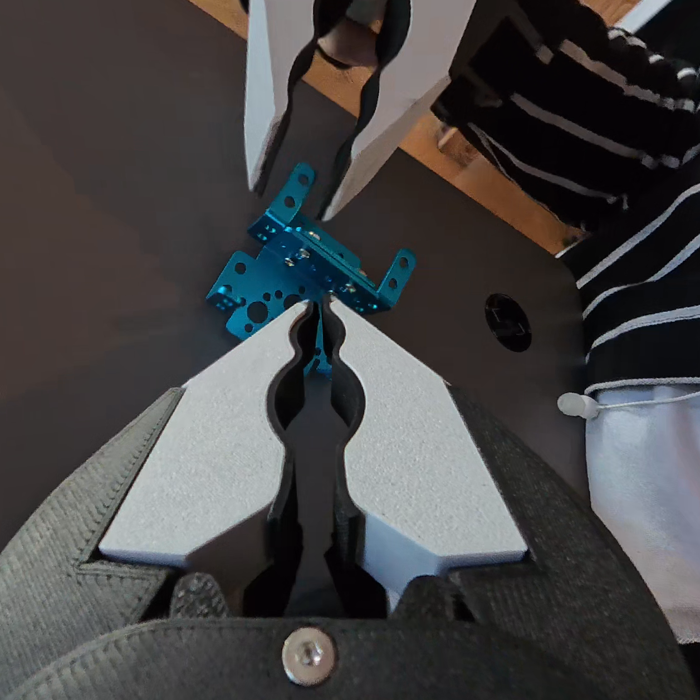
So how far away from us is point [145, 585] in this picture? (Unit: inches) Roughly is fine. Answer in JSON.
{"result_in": 2}
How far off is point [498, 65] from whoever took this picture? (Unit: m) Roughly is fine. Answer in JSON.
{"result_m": 0.27}
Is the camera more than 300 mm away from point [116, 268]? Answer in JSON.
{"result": false}
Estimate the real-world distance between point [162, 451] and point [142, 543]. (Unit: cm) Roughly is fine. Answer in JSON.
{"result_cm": 2}
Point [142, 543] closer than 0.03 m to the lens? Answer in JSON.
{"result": false}
